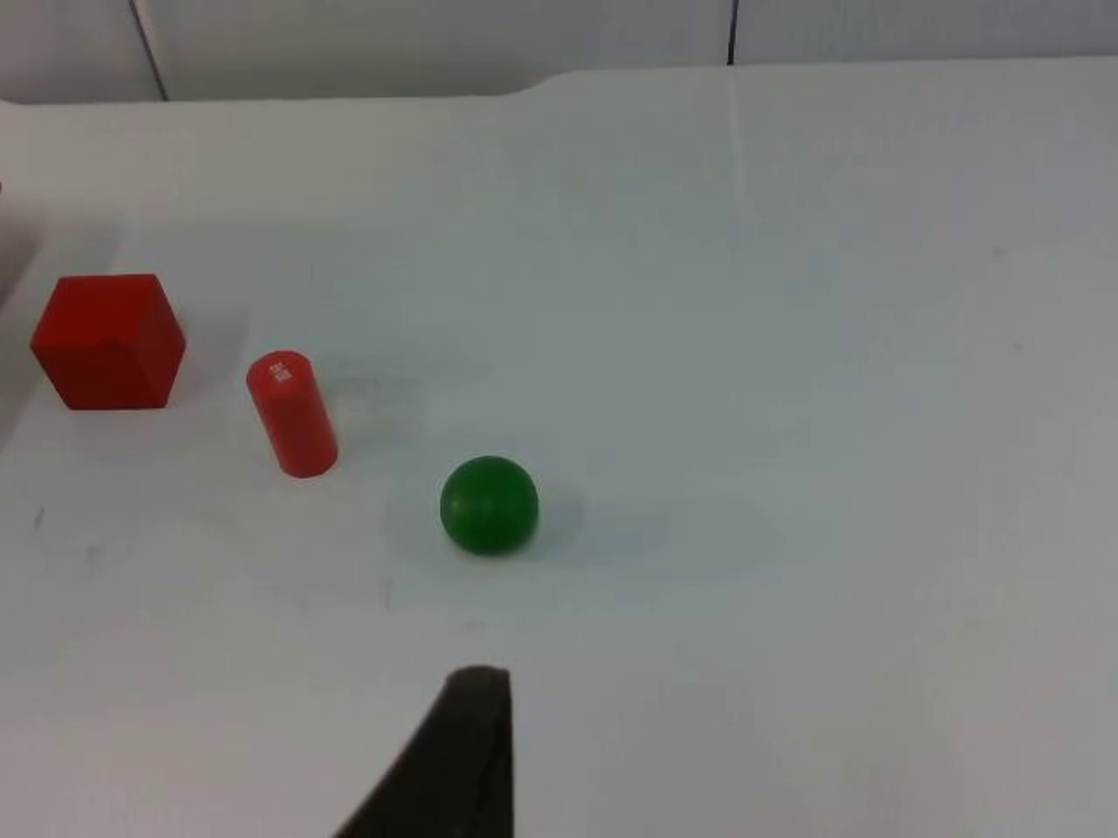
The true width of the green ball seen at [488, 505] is 4 cm.
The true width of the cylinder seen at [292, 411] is 3 cm.
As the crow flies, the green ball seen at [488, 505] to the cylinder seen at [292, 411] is 10 cm.
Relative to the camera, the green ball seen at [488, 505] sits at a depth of 46 cm.
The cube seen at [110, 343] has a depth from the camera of 51 cm.
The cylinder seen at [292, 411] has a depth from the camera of 48 cm.
